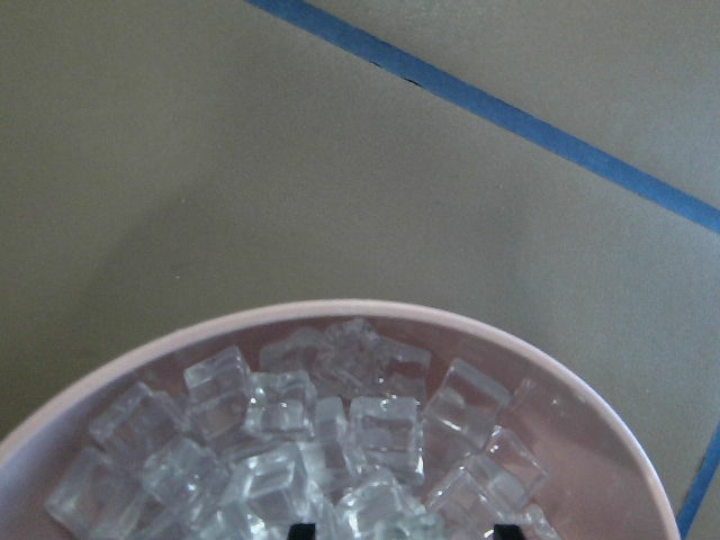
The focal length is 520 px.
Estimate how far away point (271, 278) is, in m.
0.213
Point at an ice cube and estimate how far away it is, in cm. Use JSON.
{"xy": [386, 430], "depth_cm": 16.9}
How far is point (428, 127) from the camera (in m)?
0.217
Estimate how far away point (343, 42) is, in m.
0.208
